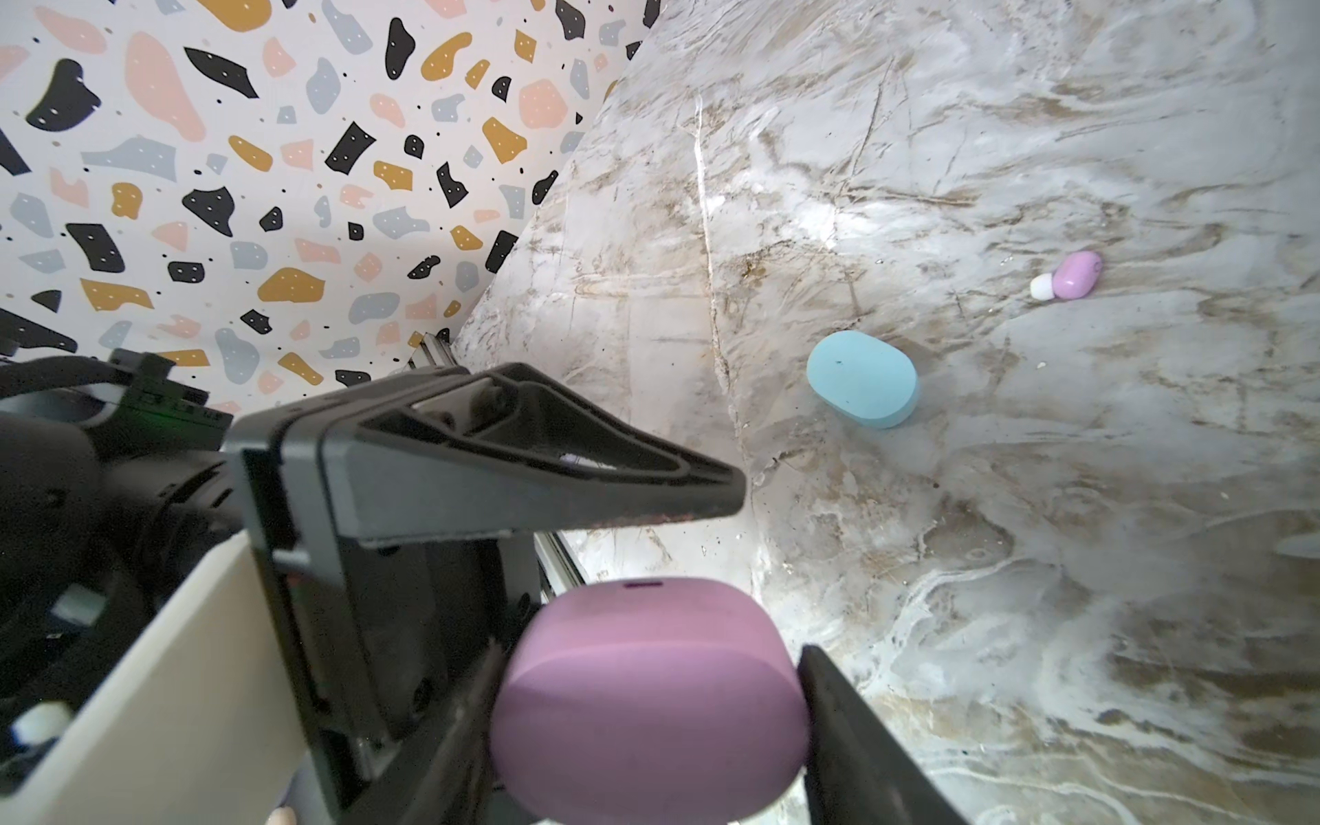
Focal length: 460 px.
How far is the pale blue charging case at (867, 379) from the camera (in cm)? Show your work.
True size ~ 6.0 cm
Endpoints: (812, 352), (916, 404)
Size in pixels = sqrt((916 - 812)**2 + (404 - 352)**2) = 116 px
Distance = focal length * true size / size in pixels = 460 * 6.0 / 116 = 23.8 cm
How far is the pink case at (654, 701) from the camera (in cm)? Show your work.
True size ~ 5.5 cm
Endpoints: (496, 701), (804, 701)
Size in pixels = 804 - 496 = 308 px
Distance = focal length * true size / size in pixels = 460 * 5.5 / 308 = 8.2 cm
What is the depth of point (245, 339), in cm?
53.0
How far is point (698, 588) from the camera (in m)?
0.10
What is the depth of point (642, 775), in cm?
8.2
